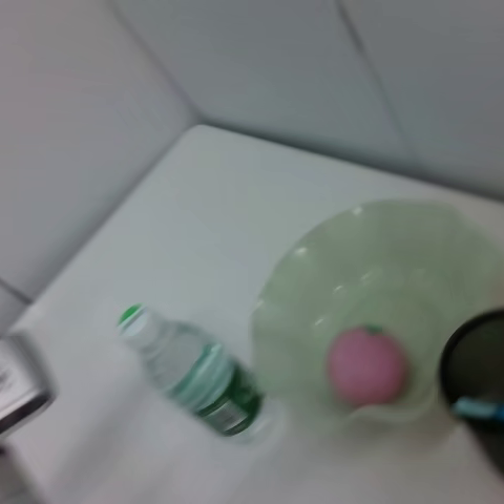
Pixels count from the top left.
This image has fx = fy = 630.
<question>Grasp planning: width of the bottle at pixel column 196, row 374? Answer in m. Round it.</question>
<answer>Somewhere near 0.06 meters.</answer>
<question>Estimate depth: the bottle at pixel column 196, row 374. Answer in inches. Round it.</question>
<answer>I'd estimate 20 inches.</answer>
